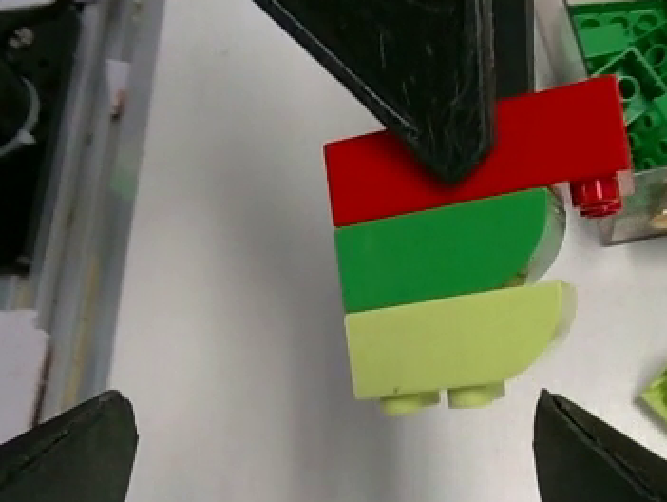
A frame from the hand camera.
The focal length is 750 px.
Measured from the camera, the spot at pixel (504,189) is 15.1 cm away.
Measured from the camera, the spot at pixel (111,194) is 46.8 cm away.
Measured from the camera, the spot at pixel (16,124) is 46.2 cm away.
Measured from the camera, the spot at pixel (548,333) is 14.6 cm away.
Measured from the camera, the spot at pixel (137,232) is 44.5 cm away.
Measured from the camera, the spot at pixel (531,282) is 15.5 cm away.
